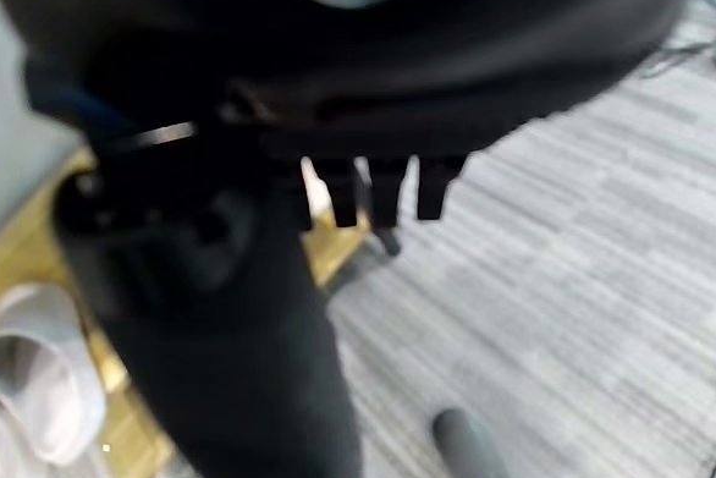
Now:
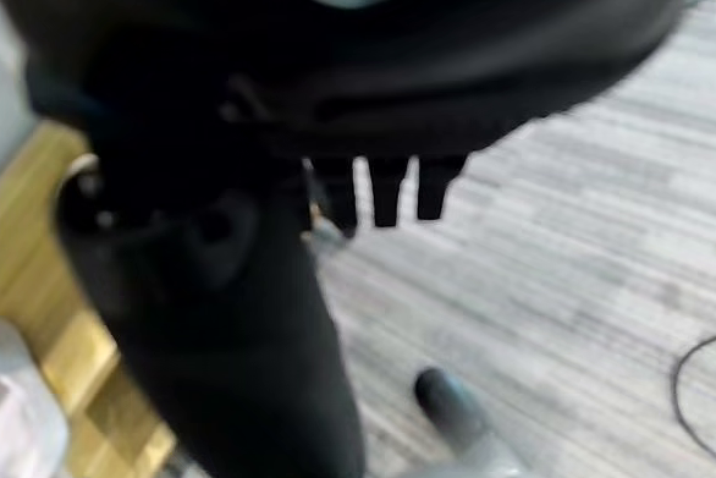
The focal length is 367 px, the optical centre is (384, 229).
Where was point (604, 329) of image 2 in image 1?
[647, 403]
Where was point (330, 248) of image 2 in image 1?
[371, 262]
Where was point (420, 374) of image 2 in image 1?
[444, 411]
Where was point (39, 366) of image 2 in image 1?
[88, 339]
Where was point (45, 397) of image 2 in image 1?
[90, 372]
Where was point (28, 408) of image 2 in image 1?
[71, 378]
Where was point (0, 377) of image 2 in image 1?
[50, 345]
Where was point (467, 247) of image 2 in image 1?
[513, 287]
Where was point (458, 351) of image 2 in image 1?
[488, 394]
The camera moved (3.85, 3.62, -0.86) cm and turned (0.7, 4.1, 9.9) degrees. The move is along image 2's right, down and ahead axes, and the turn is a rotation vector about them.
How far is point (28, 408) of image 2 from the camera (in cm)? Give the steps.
Same point in image 1: (71, 378)
Lens distortion: small
Without the rotation = (71, 378) rotated by (-0.7, -4.1, -9.9) degrees = (54, 451)
Parallax in y = 451 - 408 = 43 px
Pixels from centre = 451 - 229 = 222 px
Depth = (focal length * move down - pixels from centre * move ahead) / parallax = (367 * 3.62 - 222 * (-0.86)) / 43 = (1328.54 - (-190.92)) / 43 = 1519.46 / 43 = 35.3 cm
